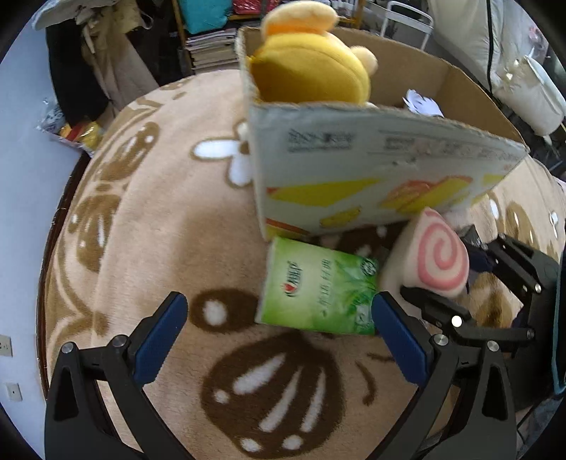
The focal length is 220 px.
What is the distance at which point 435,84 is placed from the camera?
6.45 inches

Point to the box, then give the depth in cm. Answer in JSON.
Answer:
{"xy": [371, 176], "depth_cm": 9.6}

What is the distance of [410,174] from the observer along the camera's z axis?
0.098m

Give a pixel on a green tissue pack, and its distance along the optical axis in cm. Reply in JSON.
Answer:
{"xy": [318, 287], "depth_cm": 11.9}

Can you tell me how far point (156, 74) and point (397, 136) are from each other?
98.0 centimetres

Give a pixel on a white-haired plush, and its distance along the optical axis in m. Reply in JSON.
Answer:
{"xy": [420, 103], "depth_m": 0.161}

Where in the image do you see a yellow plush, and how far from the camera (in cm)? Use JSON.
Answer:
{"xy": [311, 71], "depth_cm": 8.7}

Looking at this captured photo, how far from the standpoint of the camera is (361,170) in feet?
0.297

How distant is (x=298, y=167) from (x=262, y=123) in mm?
27

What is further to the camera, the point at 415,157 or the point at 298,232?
the point at 298,232

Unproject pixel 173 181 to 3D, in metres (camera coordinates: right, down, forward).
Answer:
(-0.099, -0.046, 0.182)

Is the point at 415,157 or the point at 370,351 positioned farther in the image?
the point at 370,351

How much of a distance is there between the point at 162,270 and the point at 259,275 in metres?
0.077

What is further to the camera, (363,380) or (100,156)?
(100,156)

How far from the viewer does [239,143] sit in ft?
0.655

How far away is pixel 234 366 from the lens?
126mm

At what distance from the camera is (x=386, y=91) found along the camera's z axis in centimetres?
18.1

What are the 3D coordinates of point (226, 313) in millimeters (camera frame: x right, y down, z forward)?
(-37, 57, 140)

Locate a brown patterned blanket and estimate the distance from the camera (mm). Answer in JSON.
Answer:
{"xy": [159, 230], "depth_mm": 163}

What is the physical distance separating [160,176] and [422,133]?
0.212 meters

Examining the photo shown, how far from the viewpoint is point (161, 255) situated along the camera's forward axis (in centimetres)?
15.5

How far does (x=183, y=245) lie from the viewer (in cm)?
15.7
